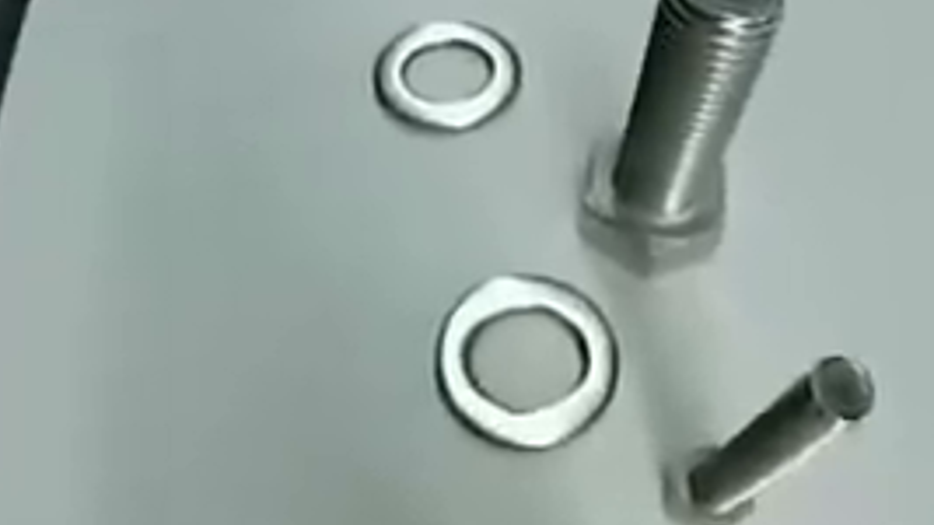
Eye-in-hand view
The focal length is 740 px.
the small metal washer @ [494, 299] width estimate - 35 mm.
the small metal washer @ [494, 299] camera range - 151 mm.
